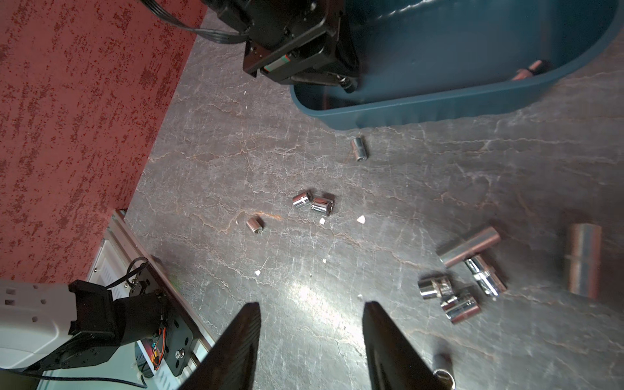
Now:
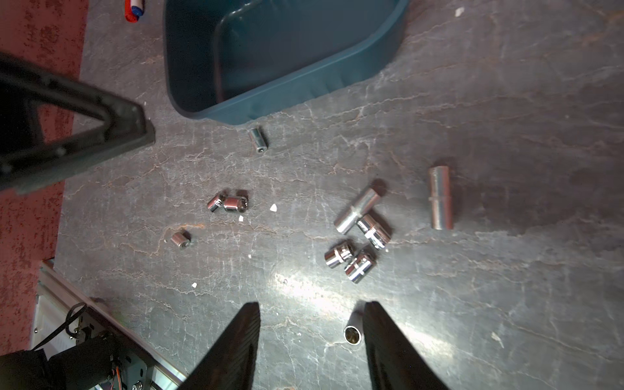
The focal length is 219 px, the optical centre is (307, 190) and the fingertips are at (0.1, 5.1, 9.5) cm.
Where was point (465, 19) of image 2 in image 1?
out of view
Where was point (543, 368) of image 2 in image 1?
out of view
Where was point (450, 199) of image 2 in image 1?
[598, 265]
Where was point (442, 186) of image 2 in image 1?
[589, 247]
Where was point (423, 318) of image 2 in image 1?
[531, 388]
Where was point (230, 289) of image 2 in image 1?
[296, 288]
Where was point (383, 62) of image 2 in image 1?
[531, 100]
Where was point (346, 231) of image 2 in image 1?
[449, 266]
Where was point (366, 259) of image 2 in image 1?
[472, 302]
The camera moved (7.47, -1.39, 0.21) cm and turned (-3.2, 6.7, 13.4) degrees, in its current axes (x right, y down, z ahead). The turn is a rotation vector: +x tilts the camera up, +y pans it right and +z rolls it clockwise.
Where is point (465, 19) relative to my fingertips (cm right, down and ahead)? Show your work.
Same point in image 1: out of view, so can't triangulate
Depth: about 18.4 cm
Right of the camera: about 13.4 cm
Down from the camera: about -13.4 cm
Offset = (right, down, depth) - fingertips = (13.4, -13.4, 18.4) - (0.1, 5.1, 9.5) = (13.3, -18.5, 8.9) cm
Between the fingers? no
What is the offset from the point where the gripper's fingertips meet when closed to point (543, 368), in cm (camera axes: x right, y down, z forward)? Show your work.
Same point in image 1: out of view, so can't triangulate
Depth: about 15.8 cm
Right of the camera: about 17.1 cm
Down from the camera: about 12.0 cm
Offset = (right, down, depth) - fingertips = (17.1, 12.0, 15.8) - (0.1, 5.1, 9.5) = (17.0, 6.9, 6.3) cm
Between the fingers? no
